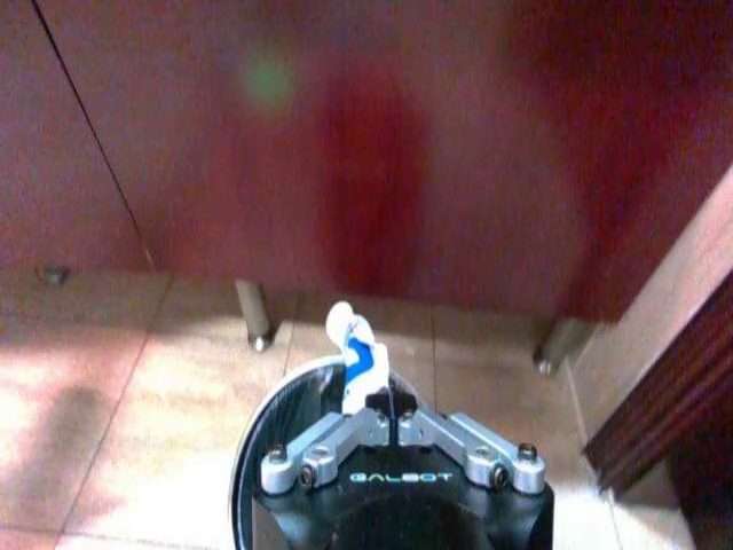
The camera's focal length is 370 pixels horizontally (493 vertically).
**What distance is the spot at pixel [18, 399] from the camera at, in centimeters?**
72.2 cm.

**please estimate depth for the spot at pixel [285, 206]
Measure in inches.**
19.8 in.

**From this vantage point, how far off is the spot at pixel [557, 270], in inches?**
20.9 in.

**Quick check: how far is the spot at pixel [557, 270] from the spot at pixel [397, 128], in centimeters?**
28.8 cm.

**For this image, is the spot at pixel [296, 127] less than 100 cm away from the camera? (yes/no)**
Yes.

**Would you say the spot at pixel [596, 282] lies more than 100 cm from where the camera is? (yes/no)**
No.

